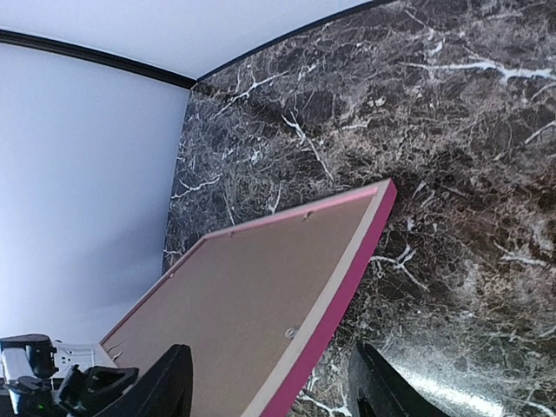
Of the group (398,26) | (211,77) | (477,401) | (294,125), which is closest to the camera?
(477,401)

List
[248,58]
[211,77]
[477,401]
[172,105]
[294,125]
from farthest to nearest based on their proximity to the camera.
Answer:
[172,105] → [211,77] → [248,58] → [294,125] → [477,401]

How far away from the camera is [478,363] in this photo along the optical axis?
0.738 ft

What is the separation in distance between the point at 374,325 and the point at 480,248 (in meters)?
0.156

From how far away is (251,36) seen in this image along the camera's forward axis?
57.3cm

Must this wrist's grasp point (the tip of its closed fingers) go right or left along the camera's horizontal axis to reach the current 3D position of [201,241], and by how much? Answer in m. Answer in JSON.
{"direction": "left", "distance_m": 0.148}

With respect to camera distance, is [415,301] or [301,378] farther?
[415,301]

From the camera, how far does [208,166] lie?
27.12 inches

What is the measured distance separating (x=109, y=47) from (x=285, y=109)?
1.894 ft

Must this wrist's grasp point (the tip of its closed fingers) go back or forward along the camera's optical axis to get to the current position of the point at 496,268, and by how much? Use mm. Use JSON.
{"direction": "forward", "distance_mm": 137}

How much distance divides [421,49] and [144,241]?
85.4 centimetres

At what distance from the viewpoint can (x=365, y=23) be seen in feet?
1.243

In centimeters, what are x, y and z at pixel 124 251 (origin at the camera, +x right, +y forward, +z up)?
(-43.8, 81.9, -12.8)

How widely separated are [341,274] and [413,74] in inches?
10.70

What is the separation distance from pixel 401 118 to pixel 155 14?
540 mm

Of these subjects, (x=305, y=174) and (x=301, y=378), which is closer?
(x=301, y=378)

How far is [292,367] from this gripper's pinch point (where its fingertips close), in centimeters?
8.8

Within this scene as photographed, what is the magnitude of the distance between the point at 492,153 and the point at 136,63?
895 millimetres

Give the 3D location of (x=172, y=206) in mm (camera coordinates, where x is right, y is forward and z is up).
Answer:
(-284, 835, 8)

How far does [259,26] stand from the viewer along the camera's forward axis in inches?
20.78

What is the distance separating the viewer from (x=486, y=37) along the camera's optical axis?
242mm

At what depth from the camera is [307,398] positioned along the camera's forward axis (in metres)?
0.387

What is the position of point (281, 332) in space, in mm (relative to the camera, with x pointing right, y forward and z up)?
(8, 216, -95)

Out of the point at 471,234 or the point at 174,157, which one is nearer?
the point at 471,234

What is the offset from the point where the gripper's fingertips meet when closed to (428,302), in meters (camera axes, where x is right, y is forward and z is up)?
(0.173, 0.189, -0.050)

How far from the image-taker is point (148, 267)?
86.9cm

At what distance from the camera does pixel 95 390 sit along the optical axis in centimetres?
24.5
